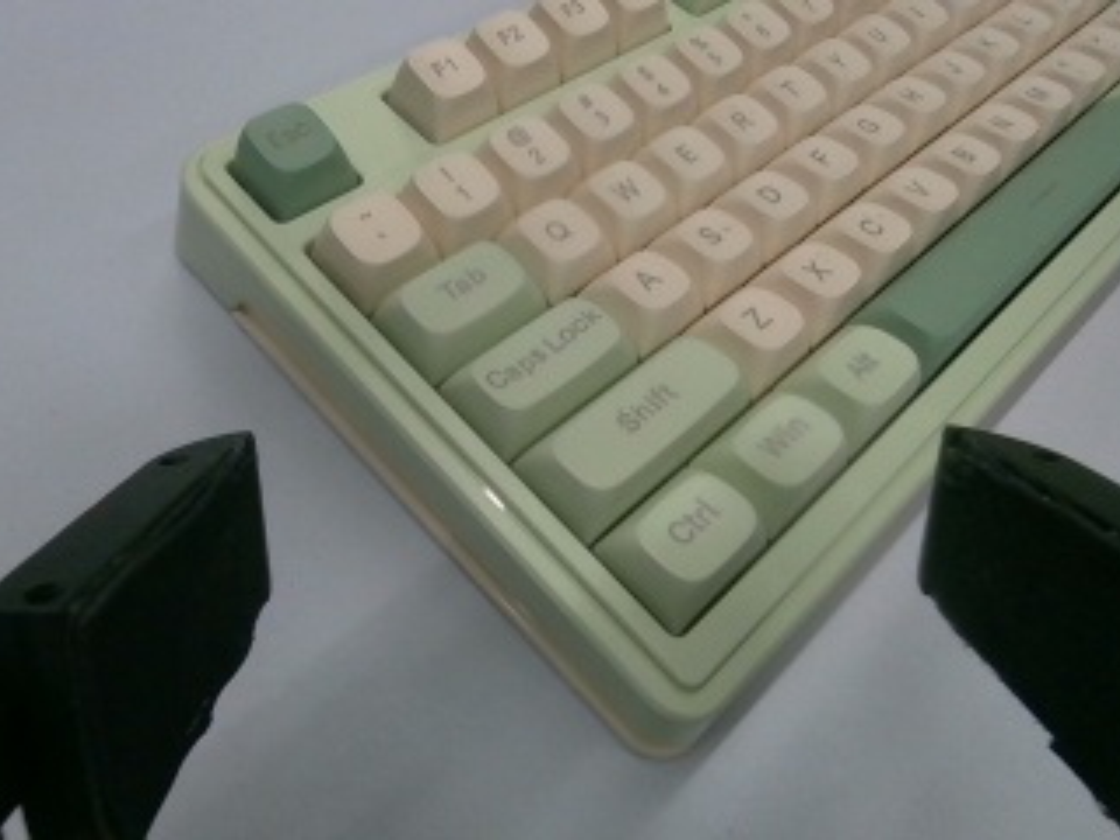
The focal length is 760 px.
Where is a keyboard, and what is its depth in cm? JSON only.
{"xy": [659, 250], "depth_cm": 14.8}
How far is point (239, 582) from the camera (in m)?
0.086
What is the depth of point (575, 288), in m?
0.143
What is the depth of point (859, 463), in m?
0.129
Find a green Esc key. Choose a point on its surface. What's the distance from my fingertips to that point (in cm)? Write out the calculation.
Where the fingertips would meet: pixel (579, 471), depth: about 11.4 cm
Green Esc key: pixel (288, 166), depth: about 14.0 cm
Forward = object depth - fingertip depth = 14.0 - 11.4 = 2.6 cm
Right of the fingertips: about -5.1 cm
Down from the fingertips: about -5.4 cm
Total distance = sqrt(forward^2 + right^2 + down^2) = sqrt(2.6^2 + (-5.1)^2 + (-5.4)^2) = 7.9 cm
